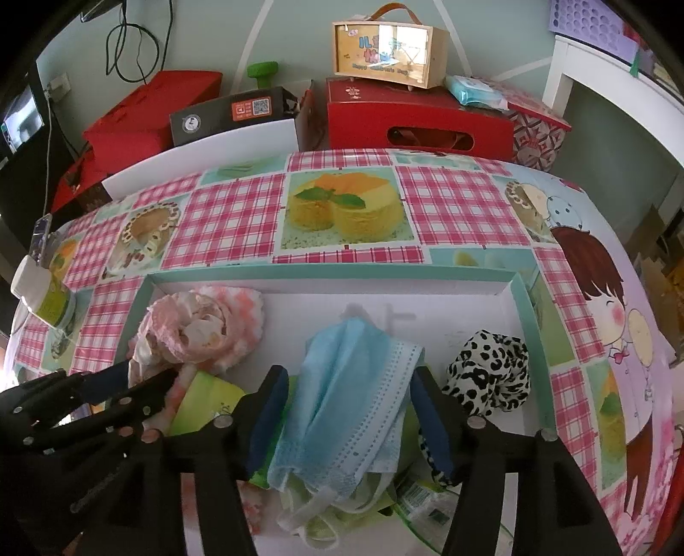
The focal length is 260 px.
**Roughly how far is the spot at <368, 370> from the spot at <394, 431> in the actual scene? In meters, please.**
Close to 0.030 m.

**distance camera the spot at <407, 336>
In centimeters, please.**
The depth is 16.9 cm.

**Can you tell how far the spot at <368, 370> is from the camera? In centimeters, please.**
Somewhere near 11.4 cm.

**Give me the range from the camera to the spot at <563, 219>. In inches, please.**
It's roughly 8.9 in from the lens.

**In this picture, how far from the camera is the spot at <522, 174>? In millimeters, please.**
It's 276 mm away.

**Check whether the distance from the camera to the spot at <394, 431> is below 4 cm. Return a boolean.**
False

